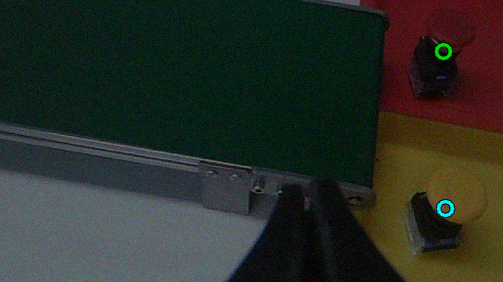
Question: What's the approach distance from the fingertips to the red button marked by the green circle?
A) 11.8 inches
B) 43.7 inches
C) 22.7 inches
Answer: A) 11.8 inches

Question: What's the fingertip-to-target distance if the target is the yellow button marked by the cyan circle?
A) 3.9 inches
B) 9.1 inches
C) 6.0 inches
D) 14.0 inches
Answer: B) 9.1 inches

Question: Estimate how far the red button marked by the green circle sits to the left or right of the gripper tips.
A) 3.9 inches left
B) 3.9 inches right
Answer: B) 3.9 inches right

